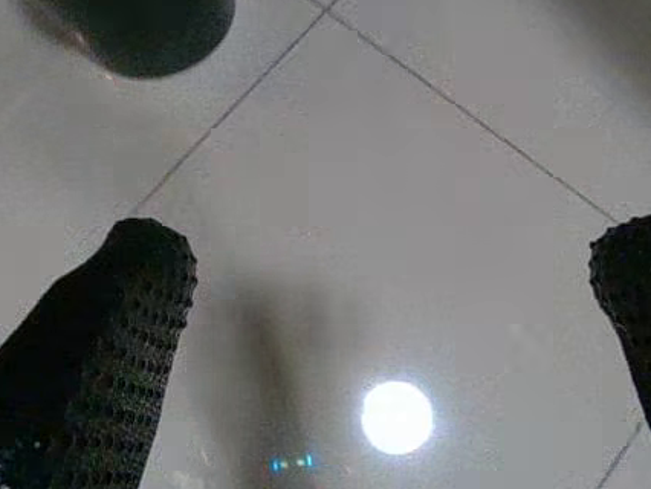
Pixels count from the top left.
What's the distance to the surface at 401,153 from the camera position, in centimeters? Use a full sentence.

Measured from the camera, the surface at 401,153 is 71.0 cm away.

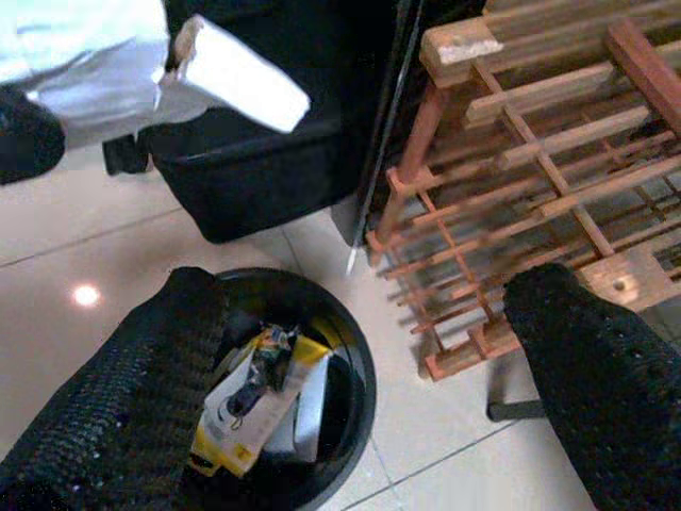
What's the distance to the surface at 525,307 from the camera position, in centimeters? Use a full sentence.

Measured from the camera, the surface at 525,307 is 9.6 cm away.

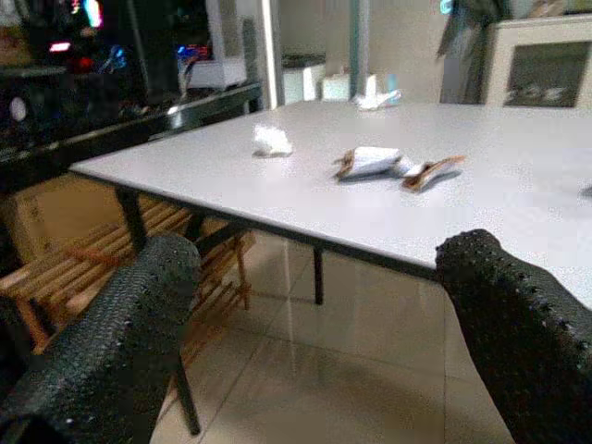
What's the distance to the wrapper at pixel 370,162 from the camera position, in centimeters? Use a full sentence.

Measured from the camera, the wrapper at pixel 370,162 is 46.5 cm away.

